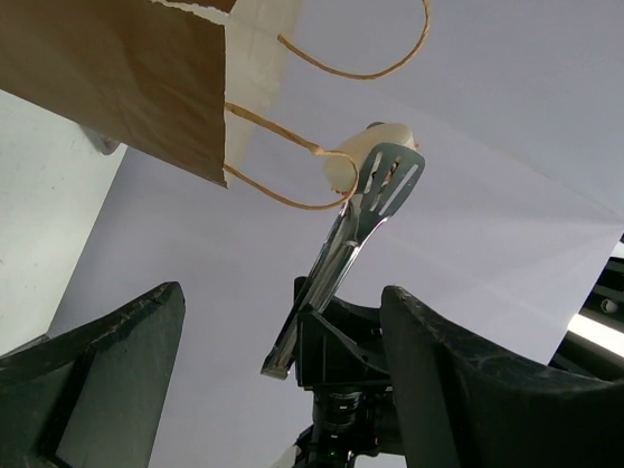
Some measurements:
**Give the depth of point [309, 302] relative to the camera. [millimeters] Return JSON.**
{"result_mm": 392}

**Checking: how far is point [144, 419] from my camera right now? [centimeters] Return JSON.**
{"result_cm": 10.9}

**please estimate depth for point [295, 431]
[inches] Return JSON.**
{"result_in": 35.9}

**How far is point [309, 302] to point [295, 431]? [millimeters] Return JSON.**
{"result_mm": 632}

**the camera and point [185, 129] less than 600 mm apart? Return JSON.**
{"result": true}

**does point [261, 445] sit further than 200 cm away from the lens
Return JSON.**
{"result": false}

